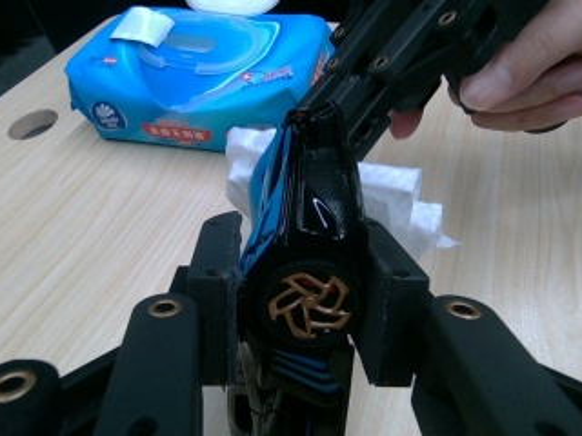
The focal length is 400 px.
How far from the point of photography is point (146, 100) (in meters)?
0.289

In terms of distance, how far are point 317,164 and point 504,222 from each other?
0.213 meters

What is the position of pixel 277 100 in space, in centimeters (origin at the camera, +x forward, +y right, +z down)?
(27.3, -1.0, -8.1)

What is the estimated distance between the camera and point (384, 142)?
1.027 ft

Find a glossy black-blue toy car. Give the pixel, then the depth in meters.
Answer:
[306, 226], 0.081 meters

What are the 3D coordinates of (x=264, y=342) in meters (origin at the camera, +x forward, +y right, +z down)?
(0.080, -0.006, 0.025)

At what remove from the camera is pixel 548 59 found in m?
0.152

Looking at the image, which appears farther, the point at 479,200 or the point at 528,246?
the point at 479,200

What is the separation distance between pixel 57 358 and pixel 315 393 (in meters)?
0.195

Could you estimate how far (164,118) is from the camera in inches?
11.63

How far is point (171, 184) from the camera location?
0.297 metres

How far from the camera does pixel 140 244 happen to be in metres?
0.261

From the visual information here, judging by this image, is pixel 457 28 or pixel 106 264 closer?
pixel 457 28

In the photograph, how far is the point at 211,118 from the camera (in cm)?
28.5

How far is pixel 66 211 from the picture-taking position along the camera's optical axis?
28.5cm

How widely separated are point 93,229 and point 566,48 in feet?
0.914

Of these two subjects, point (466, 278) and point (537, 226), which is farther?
point (537, 226)
